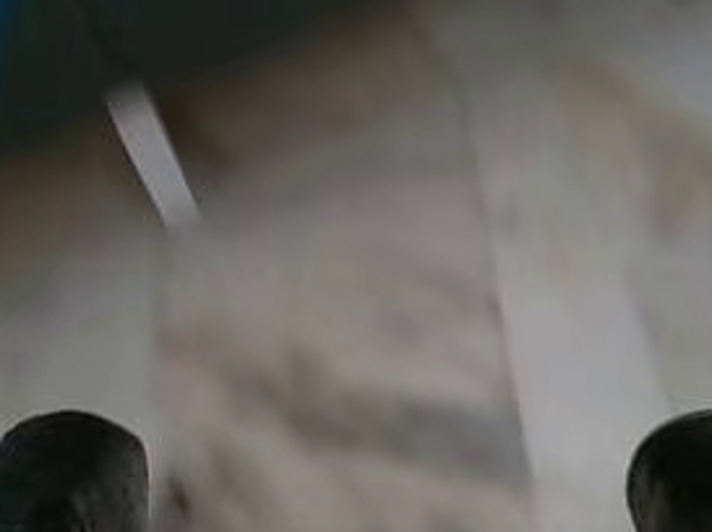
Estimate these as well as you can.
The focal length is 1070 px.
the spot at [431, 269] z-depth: 89cm
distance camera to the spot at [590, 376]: 81cm
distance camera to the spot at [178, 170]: 101cm
